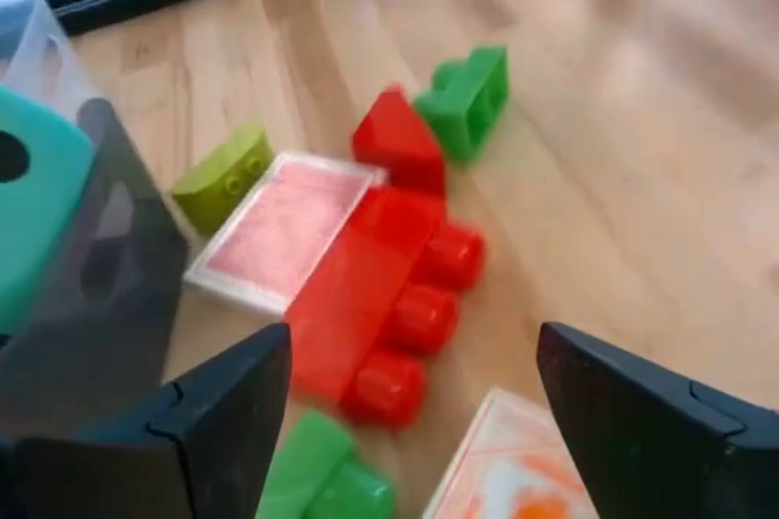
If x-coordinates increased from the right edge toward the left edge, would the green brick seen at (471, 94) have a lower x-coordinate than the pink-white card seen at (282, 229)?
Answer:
yes
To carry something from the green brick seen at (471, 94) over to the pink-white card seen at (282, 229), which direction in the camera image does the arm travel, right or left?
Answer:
left
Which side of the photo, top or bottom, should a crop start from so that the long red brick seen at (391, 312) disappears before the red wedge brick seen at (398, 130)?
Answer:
bottom
